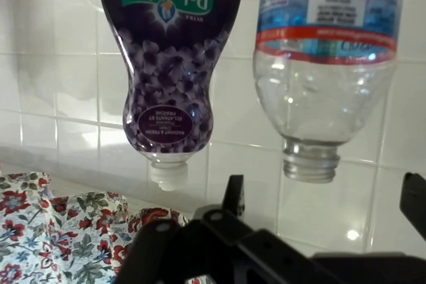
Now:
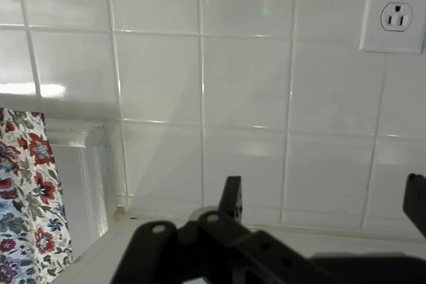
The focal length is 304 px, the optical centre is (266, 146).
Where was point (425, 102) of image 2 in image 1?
out of view
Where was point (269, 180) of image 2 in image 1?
out of view
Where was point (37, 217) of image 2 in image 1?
out of view
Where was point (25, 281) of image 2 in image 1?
out of view
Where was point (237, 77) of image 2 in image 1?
hidden
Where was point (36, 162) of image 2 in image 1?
hidden
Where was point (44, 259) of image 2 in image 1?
out of view
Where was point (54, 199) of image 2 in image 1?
out of view
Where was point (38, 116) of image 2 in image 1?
hidden
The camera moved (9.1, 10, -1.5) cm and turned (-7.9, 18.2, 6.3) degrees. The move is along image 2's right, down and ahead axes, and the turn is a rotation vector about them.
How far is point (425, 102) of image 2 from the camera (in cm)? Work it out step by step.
In image 1: out of view, so can't triangulate
Depth ≈ 35.6 cm
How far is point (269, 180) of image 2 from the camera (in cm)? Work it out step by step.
In image 1: out of view, so can't triangulate
Depth ≈ 40.6 cm
